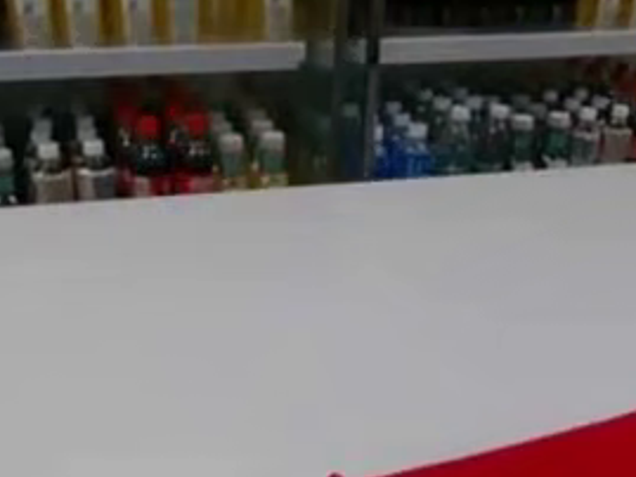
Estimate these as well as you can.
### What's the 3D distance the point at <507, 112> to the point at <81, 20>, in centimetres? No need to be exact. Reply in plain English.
From the point at <507, 112> to the point at <81, 20> it is 75 centimetres.

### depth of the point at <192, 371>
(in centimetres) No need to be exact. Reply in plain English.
The depth of the point at <192, 371> is 29 centimetres.

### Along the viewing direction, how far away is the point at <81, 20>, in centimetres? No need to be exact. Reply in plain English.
The point at <81, 20> appears at a camera distance of 114 centimetres.

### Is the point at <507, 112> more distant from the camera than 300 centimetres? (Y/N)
N.

